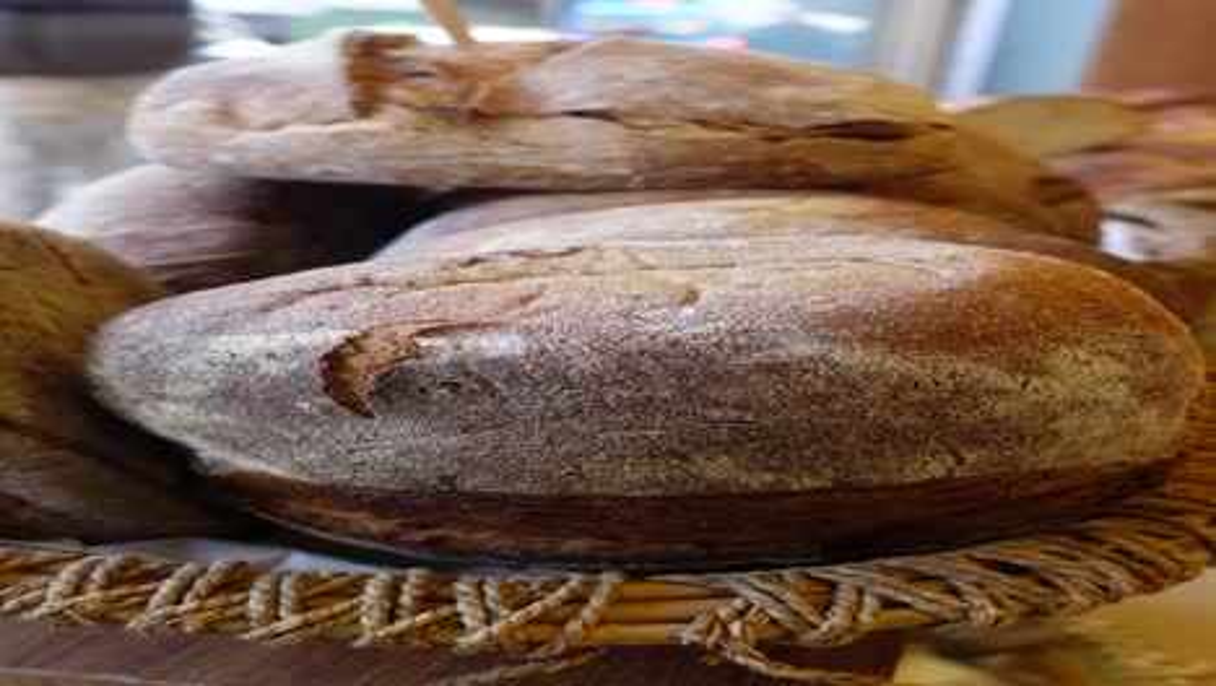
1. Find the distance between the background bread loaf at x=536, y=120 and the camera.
roughly 624mm
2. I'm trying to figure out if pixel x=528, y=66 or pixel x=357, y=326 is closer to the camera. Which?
pixel x=357, y=326
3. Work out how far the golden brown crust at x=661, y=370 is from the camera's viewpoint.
roughly 478mm
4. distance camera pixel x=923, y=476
roughly 483mm
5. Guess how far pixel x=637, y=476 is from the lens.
roughly 483mm
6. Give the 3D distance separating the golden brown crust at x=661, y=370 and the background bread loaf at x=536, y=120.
roughly 172mm
